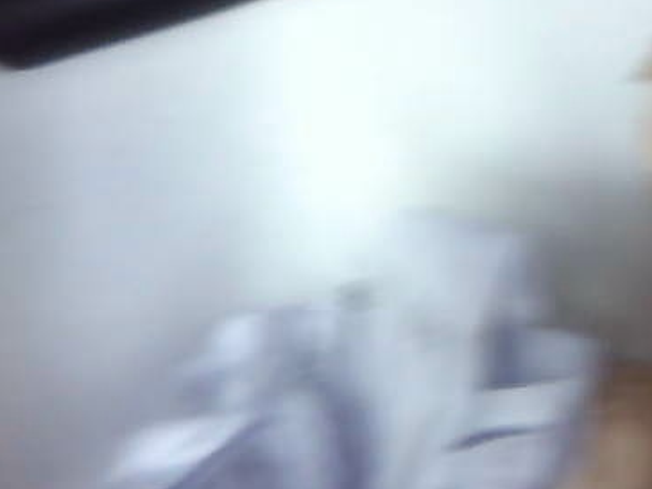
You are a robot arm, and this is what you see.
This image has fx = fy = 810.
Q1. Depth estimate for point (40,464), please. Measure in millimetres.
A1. 175 millimetres

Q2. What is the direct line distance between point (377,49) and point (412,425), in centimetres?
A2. 8.3 centimetres

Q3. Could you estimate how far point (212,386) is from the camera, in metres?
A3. 0.164 metres

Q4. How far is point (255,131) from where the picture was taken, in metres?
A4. 0.182 metres

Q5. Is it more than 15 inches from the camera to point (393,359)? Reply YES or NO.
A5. NO

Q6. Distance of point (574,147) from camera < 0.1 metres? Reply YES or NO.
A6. NO

